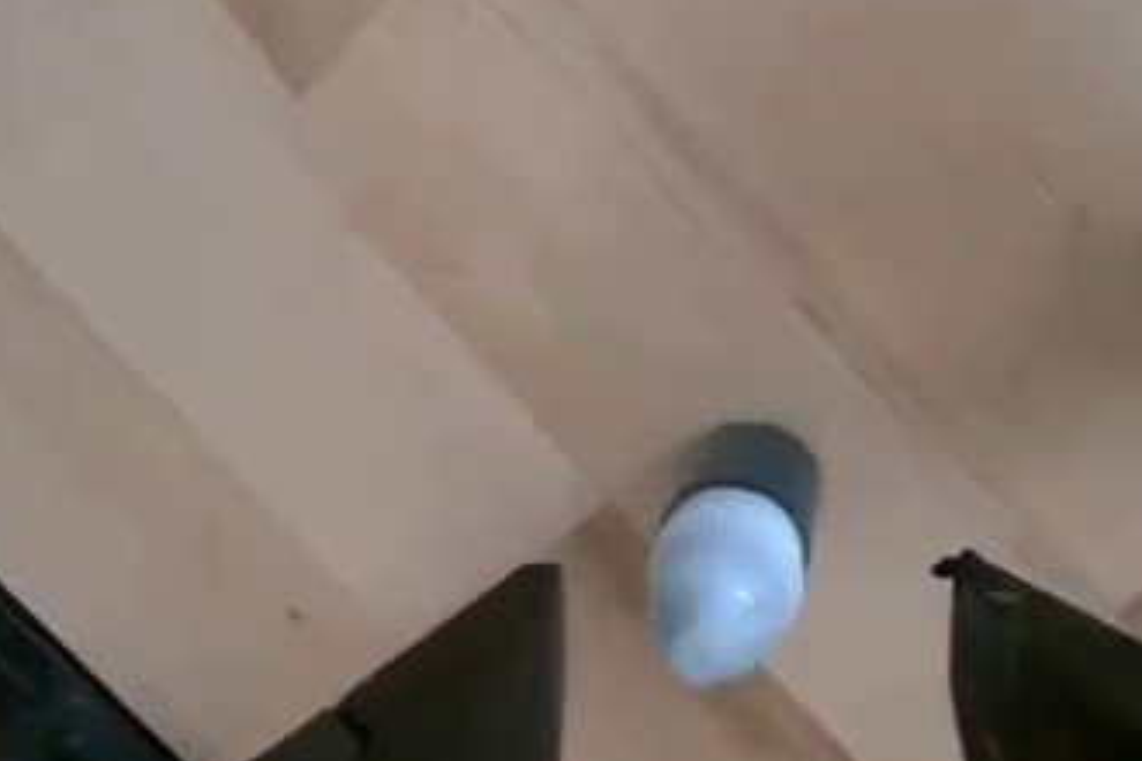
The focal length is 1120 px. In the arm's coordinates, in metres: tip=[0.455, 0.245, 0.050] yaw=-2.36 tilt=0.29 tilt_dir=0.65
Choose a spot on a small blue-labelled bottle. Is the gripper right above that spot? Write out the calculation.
Small blue-labelled bottle: at (731, 548)
Where the gripper would land: (810, 513)
Gap right in the picture ≈ -0.007 m
Gap up in the picture ≈ -0.001 m
Picture right, in the arm's axes = (cos(yaw), sin(yaw)) = (cos(-2.36), sin(-2.36)) = (-0.710, -0.704)
Picture up, in the arm's axes = (-sin(yaw), cos(yaw)) = (0.704, -0.710)
Move = gap right × picture right + gap up × picture up = -0.007 × (-0.710, -0.704) + (-0.001) × (0.704, -0.710) = (0.004, 0.006) m
New position = tip + move = (0.455, 0.245) + (0.004, 0.006) = (0.459, 0.251) m
Distance to move = √(0.004² + 0.006²) = 0.007 m
Lined up (within 0.02 m)? 0.007 < 0.02, so yes
